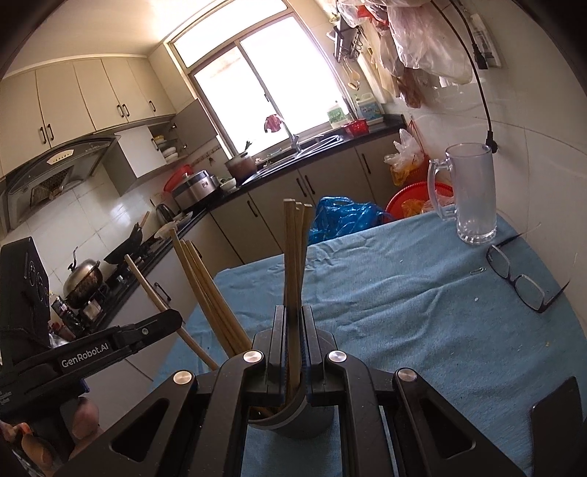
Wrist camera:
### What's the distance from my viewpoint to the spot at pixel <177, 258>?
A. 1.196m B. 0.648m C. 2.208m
A.

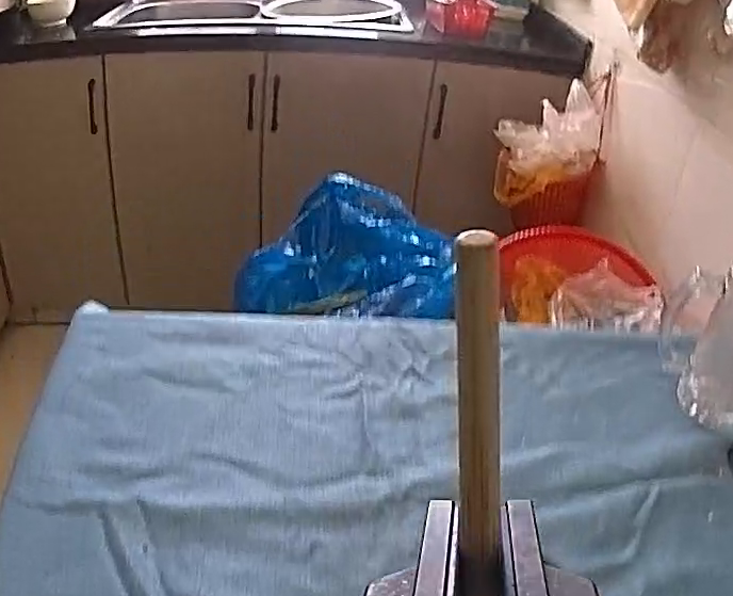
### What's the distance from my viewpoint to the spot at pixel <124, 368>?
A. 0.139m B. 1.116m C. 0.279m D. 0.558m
D.

